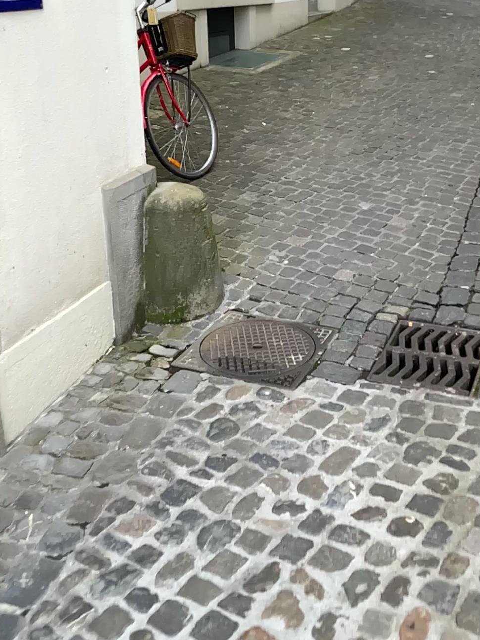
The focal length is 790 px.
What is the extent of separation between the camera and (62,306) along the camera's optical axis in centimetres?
279

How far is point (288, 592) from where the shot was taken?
197cm

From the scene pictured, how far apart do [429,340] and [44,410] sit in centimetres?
151

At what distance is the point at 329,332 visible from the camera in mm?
3228

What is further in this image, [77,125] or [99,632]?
[77,125]

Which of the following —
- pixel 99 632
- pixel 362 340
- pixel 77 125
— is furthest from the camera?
pixel 362 340

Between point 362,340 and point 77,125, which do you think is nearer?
point 77,125

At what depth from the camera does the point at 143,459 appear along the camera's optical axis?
99.3 inches

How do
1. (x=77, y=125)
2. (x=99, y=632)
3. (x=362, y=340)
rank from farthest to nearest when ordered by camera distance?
(x=362, y=340) → (x=77, y=125) → (x=99, y=632)

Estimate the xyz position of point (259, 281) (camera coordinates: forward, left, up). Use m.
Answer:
(3.65, -0.09, 0.18)

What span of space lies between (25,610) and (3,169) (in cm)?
124

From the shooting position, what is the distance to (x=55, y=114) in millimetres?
2596

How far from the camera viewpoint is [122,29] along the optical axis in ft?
9.79

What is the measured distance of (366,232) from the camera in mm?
4099

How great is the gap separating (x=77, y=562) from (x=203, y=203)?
6.49 ft

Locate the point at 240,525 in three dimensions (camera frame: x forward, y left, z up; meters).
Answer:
(2.21, 0.00, -0.57)

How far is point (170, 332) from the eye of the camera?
3.27 m

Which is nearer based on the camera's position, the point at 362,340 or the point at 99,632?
the point at 99,632

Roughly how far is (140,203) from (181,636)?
182cm

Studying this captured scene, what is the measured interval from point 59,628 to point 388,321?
1.87 m

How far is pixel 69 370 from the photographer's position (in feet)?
9.52

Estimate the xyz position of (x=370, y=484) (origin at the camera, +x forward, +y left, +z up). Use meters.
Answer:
(2.33, -0.38, -0.49)

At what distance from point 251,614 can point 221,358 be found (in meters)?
1.30
